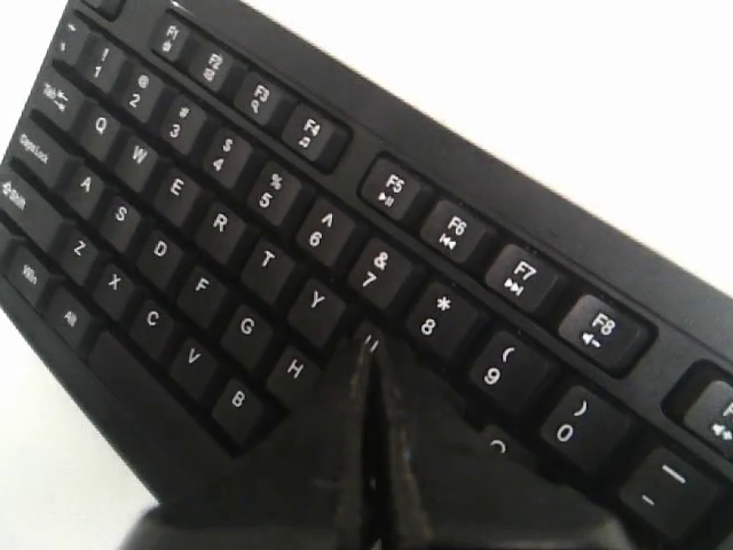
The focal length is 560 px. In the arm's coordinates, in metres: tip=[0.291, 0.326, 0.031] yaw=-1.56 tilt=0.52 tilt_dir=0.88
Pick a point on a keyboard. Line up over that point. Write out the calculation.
Keyboard: pixel (225, 206)
Where the gripper would land: (406, 386)
Gap right in the picture ~ -0.058 m
Gap up in the picture ~ 0.045 m
Picture right, in the arm's axes = (cos(yaw), sin(yaw)) = (cos(-1.56), sin(-1.56)) = (0.011, -1.000)
Picture up, in the arm's axes = (-sin(yaw), cos(yaw)) = (1.000, 0.011)
Move = gap right * picture right + gap up * picture up = -0.058 * (0.011, -1.000) + 0.045 * (1.000, 0.011) = (0.044, 0.058) m
New position = tip + move = (0.291, 0.326) + (0.044, 0.058) = (0.335, 0.384) m
Length of the move = sqrt(0.044**2 + 0.058**2) = 0.073 m
Already lined up (within 0.02 m)? 0.073 >= 0.02, so no
